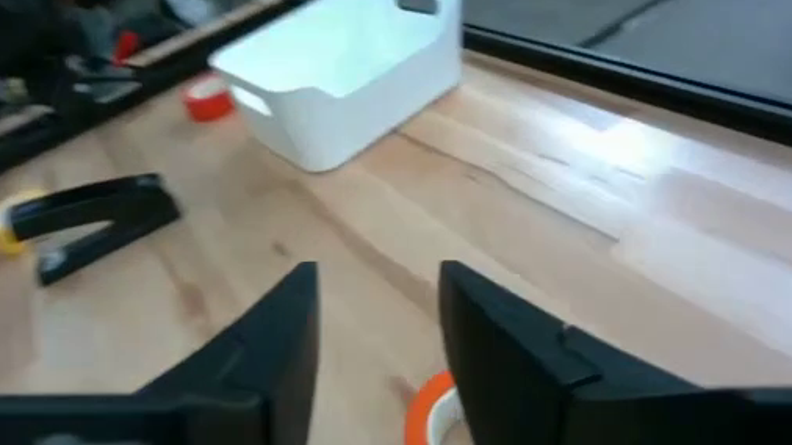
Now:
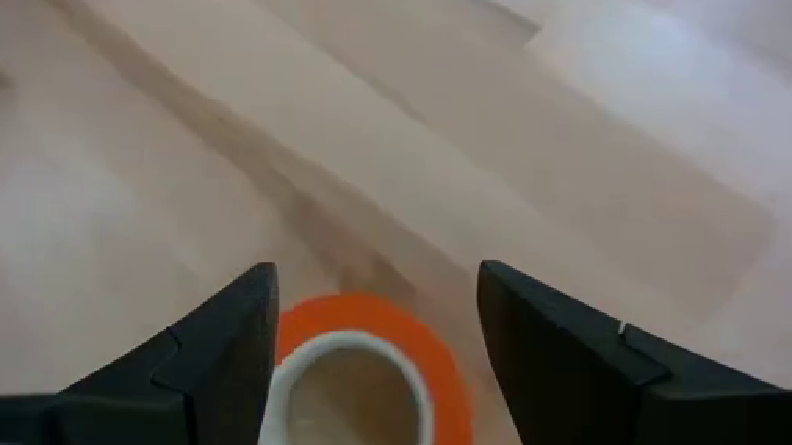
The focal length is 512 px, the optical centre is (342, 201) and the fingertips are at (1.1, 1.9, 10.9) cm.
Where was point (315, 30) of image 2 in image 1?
[472, 235]
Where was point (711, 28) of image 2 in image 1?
[748, 246]
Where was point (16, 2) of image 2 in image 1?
[297, 213]
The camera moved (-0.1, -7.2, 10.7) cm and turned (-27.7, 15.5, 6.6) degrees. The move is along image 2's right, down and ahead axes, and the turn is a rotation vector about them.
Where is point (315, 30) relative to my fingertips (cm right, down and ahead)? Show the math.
Same point in image 1: (472, 235)
Lens distortion: small
Without the rotation = (472, 235) rotated by (27.7, -15.5, -6.6) degrees = (322, -32)
Disparity in y = -32 - 30 = -62 px
Pixels from centre = -32 - 201 = -233 px
Depth = (focal length * move down - pixels from centre * move ahead) / disparity = (512 * (-7.2) - (-233) * 10.7) / (-62) = (-3686.4 - (-2493.1)) / (-62) = -1193.3 / (-62) = 19.2 cm
Right of the camera = (x - centre x) * depth / focal length = (315 - 342) * 19.2 / 512 = -1.0 cm
Down from the camera = (y - centre y) * depth / focal length = (30 - 201) * 19.2 / 512 = -6.4 cm
From the fingertips = (right, down, depth) - fingertips = (-1.0, -6.4, 19.2) - (1.1, 1.9, 10.9) = (-2.1, -8.3, 8.3) cm
Between the fingers? no
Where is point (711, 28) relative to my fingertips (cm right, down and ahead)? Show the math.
Same point in image 1: (748, 246)
Lens distortion: small
Without the rotation = (748, 246) rotated by (27.7, -15.5, -6.6) degrees = (571, -39)
Disparity in x = 571 - 711 = -140 px
Pixels from centre = 571 - 342 = 229 px
Depth = (focal length * move right - pixels from centre * move ahead) / disparity = (512 * (-0.1) - 229 * 10.7) / (-140) = (-51.2 - 2450.3) / (-140) = -2501.5 / (-140) = 17.9 cm
Right of the camera: about 13.1 cm
Down from the camera: about -6.1 cm
From the fingertips = (right, down, depth) - fingertips = (13.1, -6.1, 17.9) - (1.1, 1.9, 10.9) = (12.0, -8.0, 7.0) cm
Between the fingers? no
